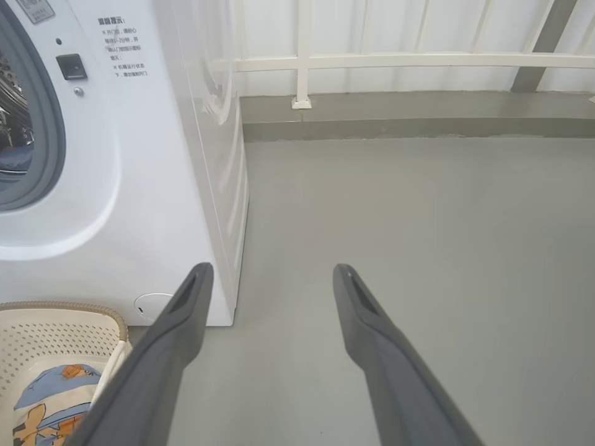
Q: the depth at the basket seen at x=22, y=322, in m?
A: I'd estimate 0.46m.
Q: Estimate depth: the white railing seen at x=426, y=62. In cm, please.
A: I'd say 114cm.
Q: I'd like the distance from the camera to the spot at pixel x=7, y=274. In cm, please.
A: Approximately 43cm.
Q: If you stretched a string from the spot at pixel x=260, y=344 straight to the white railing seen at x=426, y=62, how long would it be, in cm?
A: Just about 110cm.
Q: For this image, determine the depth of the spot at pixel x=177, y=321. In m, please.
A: Roughly 0.07m.
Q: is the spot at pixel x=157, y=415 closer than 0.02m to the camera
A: no
